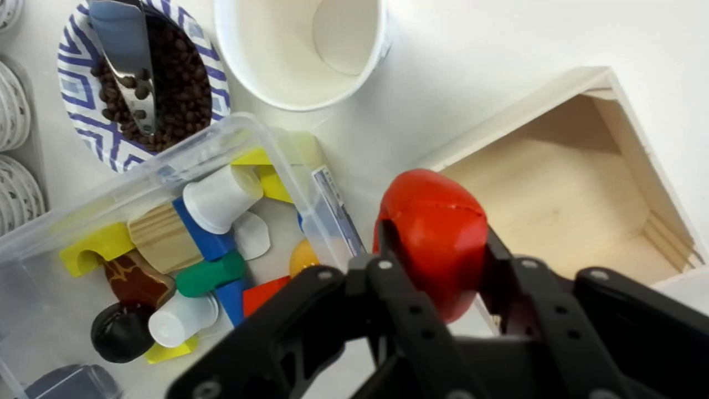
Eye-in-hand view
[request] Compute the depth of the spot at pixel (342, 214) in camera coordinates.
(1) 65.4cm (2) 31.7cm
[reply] 2
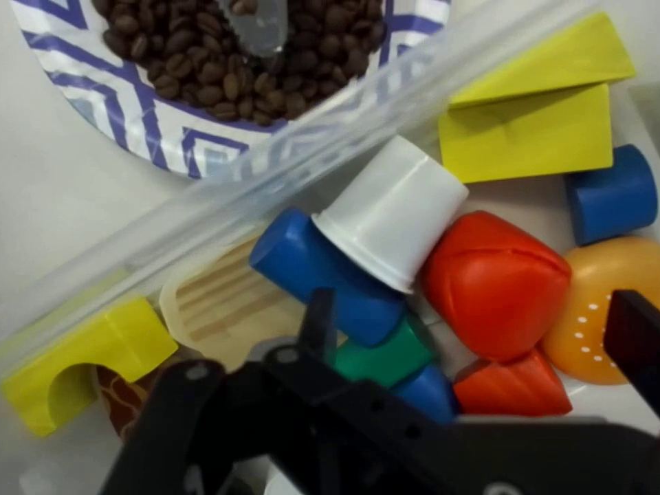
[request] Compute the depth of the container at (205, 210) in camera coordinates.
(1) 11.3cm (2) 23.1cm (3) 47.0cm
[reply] 2
